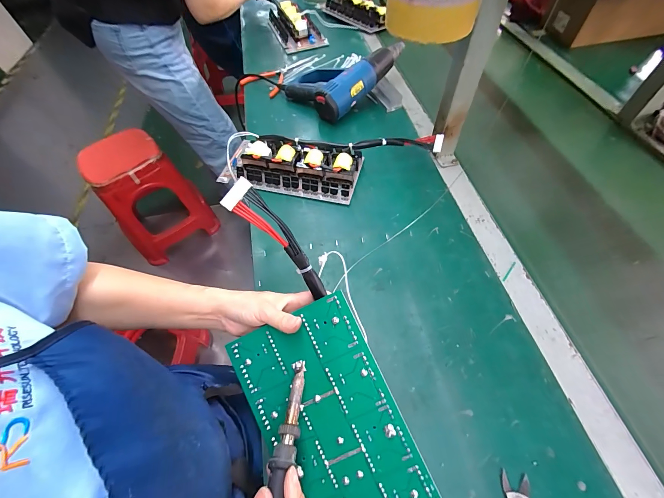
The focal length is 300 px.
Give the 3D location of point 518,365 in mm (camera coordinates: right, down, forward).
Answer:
(255, 159, 409)

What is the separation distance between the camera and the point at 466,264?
1.640 feet

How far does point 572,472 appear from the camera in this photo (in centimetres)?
34.4

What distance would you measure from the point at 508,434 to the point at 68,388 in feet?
1.448

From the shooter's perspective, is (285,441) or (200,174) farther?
(200,174)

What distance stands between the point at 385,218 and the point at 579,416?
1.272 ft

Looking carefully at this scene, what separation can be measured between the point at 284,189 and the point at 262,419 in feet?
1.370

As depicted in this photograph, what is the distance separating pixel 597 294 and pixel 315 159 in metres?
0.537

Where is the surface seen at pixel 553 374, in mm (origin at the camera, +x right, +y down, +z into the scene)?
(296, 167, 400)

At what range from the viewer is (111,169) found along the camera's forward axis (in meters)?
1.070

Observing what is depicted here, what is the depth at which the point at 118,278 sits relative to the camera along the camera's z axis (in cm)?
33.0

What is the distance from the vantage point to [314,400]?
0.309 metres

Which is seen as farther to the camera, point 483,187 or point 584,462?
point 483,187

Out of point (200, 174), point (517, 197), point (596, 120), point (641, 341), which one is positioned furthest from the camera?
point (200, 174)

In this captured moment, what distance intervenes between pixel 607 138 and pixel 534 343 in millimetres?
556

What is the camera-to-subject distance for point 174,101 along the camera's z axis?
950mm

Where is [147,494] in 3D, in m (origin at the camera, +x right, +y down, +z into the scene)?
(-0.100, 0.133, 0.163)

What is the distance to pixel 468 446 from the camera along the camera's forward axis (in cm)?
36.3

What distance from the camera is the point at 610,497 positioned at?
1.083ft

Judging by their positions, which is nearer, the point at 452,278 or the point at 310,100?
the point at 452,278

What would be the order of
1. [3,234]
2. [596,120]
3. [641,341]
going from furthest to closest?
[596,120] → [641,341] → [3,234]

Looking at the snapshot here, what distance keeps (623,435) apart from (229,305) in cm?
48.6

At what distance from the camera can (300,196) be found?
1.974 ft
